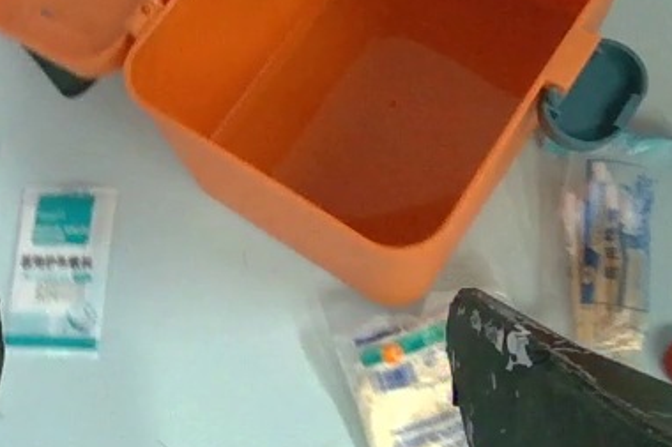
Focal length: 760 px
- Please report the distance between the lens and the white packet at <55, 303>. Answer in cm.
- 43.6 centimetres
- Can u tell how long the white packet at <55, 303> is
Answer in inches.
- 3.9 inches
